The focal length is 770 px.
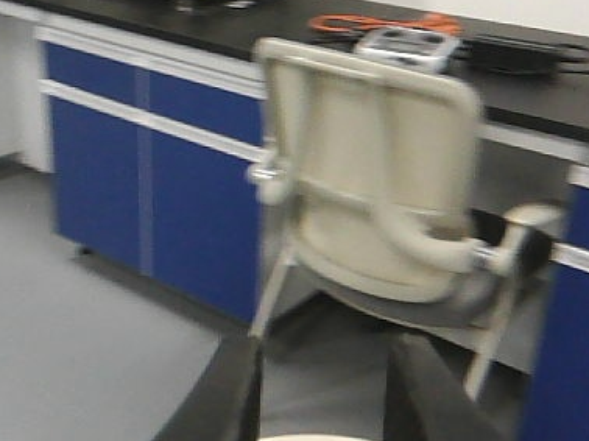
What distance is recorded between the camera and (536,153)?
130.0cm

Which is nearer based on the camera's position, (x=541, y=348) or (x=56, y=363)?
(x=541, y=348)

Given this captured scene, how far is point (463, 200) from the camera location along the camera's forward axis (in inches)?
47.21

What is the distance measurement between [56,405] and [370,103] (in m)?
1.010

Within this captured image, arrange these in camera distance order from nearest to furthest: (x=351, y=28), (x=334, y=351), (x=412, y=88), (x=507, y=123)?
(x=412, y=88) < (x=507, y=123) < (x=351, y=28) < (x=334, y=351)

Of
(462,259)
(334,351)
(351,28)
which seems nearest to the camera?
(462,259)

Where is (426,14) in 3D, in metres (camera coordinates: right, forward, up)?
(0.343, 2.009, 0.540)

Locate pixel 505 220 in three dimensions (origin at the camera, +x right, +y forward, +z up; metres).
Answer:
(0.348, 1.270, 0.000)

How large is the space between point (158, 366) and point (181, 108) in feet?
2.000

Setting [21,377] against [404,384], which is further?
[21,377]

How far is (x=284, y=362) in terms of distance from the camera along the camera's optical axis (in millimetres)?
1897

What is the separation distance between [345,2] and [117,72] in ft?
2.141

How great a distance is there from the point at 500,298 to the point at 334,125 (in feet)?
1.439

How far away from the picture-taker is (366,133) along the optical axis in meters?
1.222

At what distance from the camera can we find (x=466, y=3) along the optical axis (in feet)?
6.568

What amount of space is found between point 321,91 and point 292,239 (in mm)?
356

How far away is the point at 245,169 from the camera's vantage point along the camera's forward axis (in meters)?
1.717

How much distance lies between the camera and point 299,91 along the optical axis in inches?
49.73

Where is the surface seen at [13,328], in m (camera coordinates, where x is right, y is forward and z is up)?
(-0.708, 1.992, -0.270)

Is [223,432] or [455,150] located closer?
[223,432]

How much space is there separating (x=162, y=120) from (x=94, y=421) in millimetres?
692

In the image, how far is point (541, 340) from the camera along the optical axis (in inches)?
54.75

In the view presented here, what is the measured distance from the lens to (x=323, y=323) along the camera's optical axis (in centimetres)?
205.0
